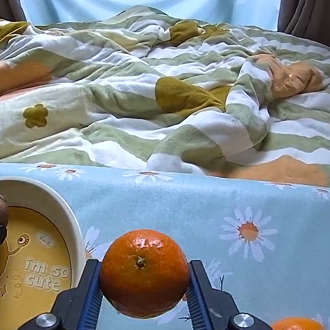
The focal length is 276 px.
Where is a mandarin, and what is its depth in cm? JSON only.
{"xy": [144, 273], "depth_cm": 9.8}
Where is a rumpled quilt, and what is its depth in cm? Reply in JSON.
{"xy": [141, 109], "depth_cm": 61.6}
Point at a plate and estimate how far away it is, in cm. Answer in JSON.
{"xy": [69, 220], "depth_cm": 21.6}
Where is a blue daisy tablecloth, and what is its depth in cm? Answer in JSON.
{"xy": [297, 216], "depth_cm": 23.8}
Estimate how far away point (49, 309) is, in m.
0.20
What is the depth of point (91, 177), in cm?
29.2
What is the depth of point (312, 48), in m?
0.80
